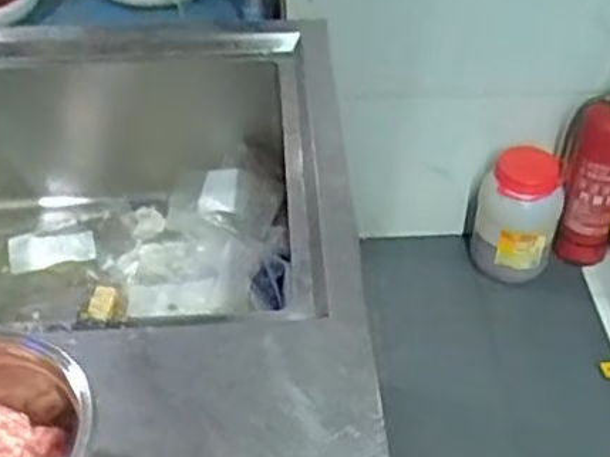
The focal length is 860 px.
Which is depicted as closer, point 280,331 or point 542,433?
point 280,331

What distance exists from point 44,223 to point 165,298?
0.290 m

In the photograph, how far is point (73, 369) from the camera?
0.702 metres

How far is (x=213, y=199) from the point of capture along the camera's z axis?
1351mm

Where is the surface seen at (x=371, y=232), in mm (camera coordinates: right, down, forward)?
(172, 10, 2211)

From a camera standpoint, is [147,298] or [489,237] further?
[489,237]

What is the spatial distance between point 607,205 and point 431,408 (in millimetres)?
604

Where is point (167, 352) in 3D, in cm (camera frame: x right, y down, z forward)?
(-13.2, 12.0, 82.8)

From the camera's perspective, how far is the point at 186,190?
140.3 centimetres

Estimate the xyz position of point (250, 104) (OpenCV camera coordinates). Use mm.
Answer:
(-80, -185, 1314)

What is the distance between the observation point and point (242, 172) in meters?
1.381

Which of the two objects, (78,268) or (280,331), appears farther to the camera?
(78,268)

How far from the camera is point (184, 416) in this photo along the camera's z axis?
75.2 cm

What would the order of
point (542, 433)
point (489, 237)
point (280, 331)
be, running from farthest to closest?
point (489, 237), point (542, 433), point (280, 331)

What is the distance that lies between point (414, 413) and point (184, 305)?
0.728m

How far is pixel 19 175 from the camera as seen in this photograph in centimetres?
140.3

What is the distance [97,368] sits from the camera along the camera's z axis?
786 millimetres

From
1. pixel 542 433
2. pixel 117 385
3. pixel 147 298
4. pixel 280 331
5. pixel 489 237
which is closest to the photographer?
pixel 117 385

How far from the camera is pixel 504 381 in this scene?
180.7cm

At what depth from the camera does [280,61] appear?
1.283 m

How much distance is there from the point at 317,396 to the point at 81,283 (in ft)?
1.996

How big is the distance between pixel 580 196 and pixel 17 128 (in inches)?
46.39

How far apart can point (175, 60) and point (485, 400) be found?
971 millimetres
